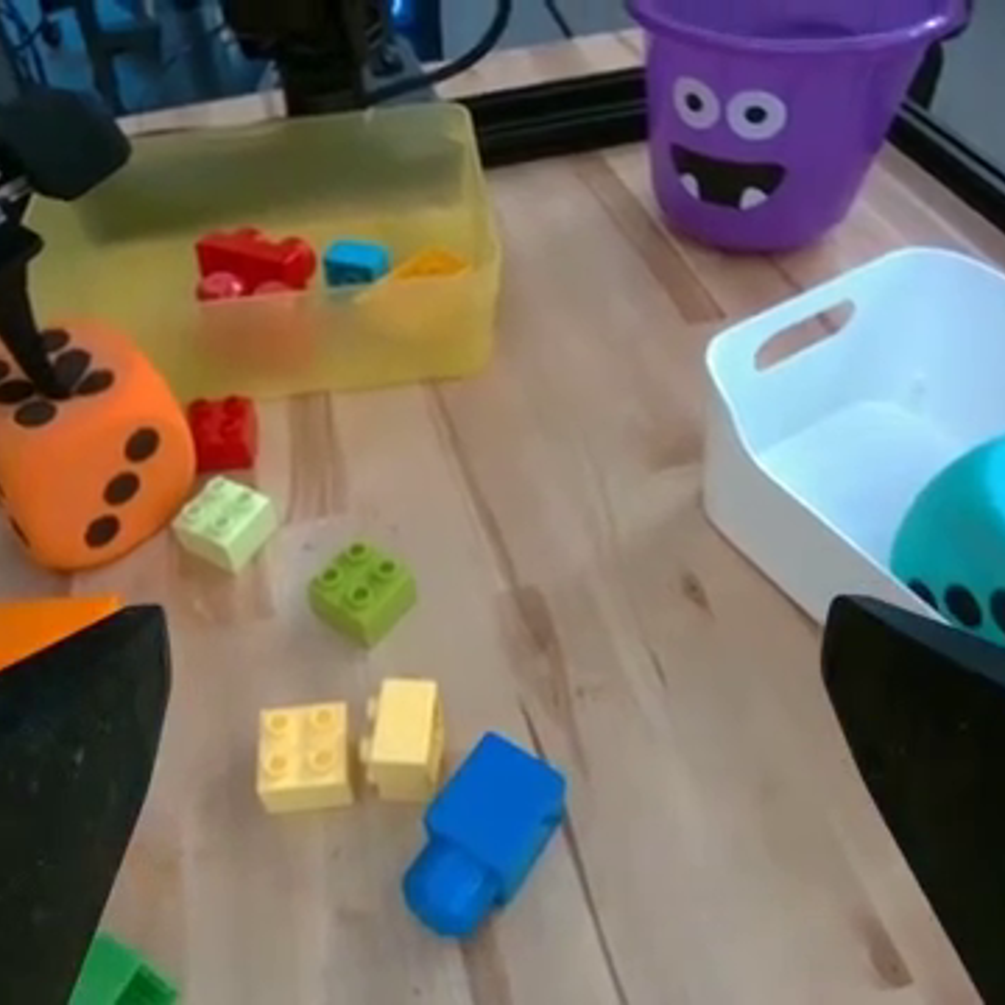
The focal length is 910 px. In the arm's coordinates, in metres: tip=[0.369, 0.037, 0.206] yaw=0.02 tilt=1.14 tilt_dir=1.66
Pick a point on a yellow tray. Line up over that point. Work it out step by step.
Yellow tray: at (383, 294)
Spot straight below the gripper: below the image
Offset right in the image ~ -0.057 m
Offset up in the image ~ 0.305 m
Image right, in the arm's axes = (cos(yaw), sin(yaw)) = (cos(0.02), sin(0.02)) = (1.000, 0.020)
Image up, in the arm's axes = (-sin(yaw), cos(yaw)) = (-0.020, 1.000)
Move = offset right * image right + offset up * image up = -0.057 * (1.000, 0.020) + 0.305 * (-0.020, 1.000) = (-0.063, 0.304) m
Goal = tip + move = (0.369, 0.037) + (-0.063, 0.304) = (0.306, 0.341) m
Length of the move = sqrt((-0.063)**2 + 0.304**2) = 0.310 m
Already lined up (within 0.02 m)? 0.310 >= 0.02, so no
